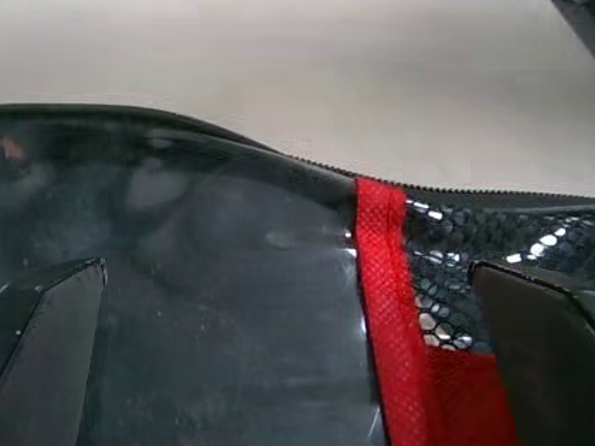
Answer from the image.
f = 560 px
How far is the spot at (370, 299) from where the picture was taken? Looks like 12.3 centimeters.
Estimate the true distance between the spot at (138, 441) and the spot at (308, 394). Estimated: 3.4 centimeters.
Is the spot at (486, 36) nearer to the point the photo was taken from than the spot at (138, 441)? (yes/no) No
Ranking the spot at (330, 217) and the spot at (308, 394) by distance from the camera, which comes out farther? The spot at (330, 217) is the farther one.
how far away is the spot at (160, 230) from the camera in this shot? 12.8 centimeters, roughly.
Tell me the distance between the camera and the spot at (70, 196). 12.9 centimeters, roughly.
